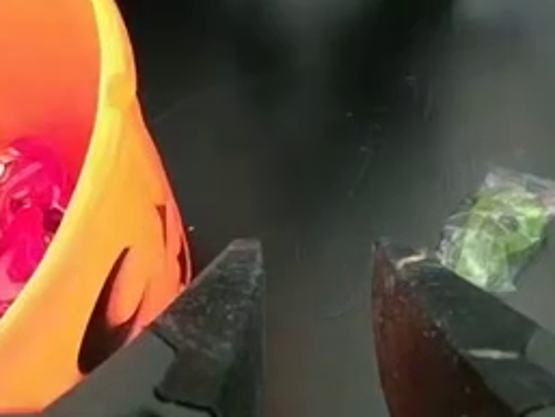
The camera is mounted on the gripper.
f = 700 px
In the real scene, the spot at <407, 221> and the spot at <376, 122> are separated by 4.9 cm, point to point.
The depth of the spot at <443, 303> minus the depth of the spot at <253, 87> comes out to -23.5 cm.
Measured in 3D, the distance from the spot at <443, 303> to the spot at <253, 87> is 24.6 cm.
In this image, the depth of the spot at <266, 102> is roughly 31.3 cm.
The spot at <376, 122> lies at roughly 29.9 cm from the camera.
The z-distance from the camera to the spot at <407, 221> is 27.4 cm.
